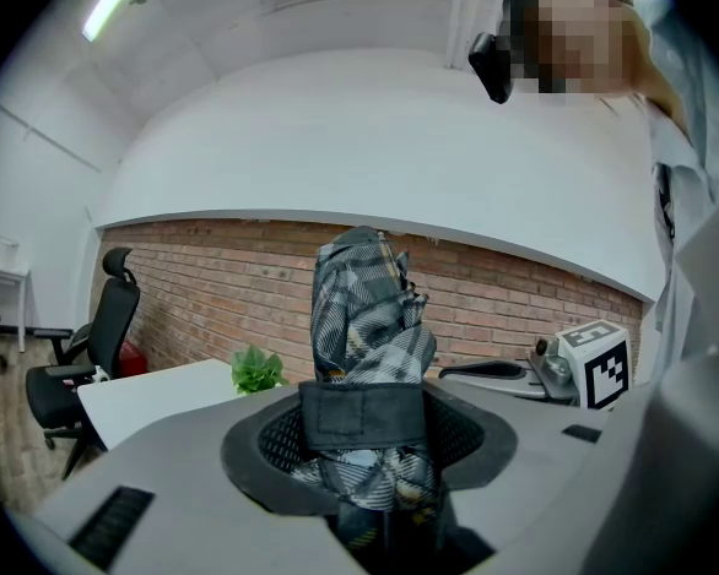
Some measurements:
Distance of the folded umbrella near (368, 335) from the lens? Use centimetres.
9.4

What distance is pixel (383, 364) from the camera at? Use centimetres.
8.2

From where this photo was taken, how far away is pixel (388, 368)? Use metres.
0.080

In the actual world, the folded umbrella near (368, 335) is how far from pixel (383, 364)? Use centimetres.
1.8

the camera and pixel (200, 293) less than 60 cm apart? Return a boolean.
false

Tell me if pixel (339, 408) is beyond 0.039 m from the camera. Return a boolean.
true

